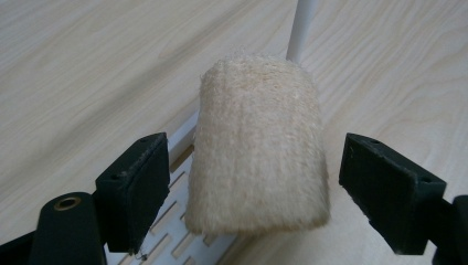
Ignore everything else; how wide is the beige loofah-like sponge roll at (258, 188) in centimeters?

5

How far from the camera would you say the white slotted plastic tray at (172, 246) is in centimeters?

13

